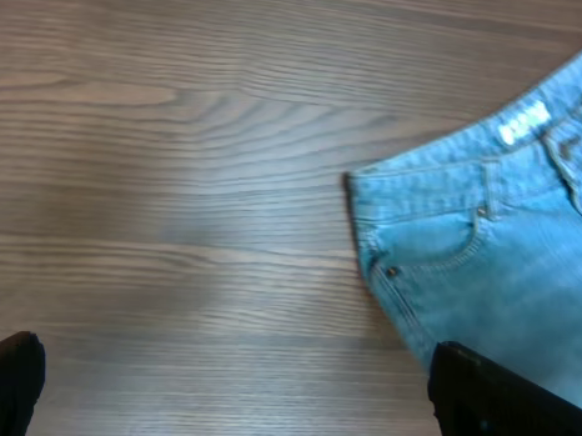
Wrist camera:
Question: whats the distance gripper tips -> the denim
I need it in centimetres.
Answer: 35

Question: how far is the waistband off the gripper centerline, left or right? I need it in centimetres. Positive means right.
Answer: +22

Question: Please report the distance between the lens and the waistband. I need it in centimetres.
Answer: 36

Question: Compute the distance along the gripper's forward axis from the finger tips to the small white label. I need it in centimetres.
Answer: 29

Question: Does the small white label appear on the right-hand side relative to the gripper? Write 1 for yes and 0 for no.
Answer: 1

